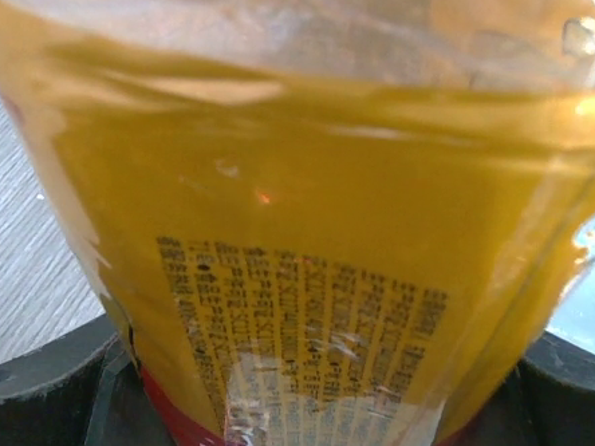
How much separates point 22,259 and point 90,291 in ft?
0.13

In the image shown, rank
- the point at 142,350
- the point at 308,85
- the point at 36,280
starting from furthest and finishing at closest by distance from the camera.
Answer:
1. the point at 36,280
2. the point at 142,350
3. the point at 308,85

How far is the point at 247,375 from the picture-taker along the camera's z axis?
0.07 m

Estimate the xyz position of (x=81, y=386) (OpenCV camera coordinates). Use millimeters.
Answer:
(-31, 23, 77)

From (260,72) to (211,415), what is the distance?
0.194ft

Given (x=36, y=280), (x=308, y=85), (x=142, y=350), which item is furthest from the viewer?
(x=36, y=280)

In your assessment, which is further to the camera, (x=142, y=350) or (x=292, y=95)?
(x=142, y=350)

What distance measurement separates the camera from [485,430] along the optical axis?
0.09 m

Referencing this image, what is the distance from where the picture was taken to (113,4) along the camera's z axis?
49mm

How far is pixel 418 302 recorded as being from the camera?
0.190 ft

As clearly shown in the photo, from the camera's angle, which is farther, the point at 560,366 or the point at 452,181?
the point at 560,366

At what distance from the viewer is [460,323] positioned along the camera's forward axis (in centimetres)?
6.1

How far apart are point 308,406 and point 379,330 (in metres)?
0.02

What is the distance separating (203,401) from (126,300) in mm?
25

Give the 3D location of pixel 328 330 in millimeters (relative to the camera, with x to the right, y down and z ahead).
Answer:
(4, 13, 63)

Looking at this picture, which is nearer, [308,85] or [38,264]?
[308,85]

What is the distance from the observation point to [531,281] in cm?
5.8

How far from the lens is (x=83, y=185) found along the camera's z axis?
0.05 meters

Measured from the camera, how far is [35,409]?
65 mm

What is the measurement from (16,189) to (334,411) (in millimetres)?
267

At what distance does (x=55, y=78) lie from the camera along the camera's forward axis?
50 millimetres

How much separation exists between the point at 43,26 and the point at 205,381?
50 mm

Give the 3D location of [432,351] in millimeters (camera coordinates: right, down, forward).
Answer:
(17, 16, 65)
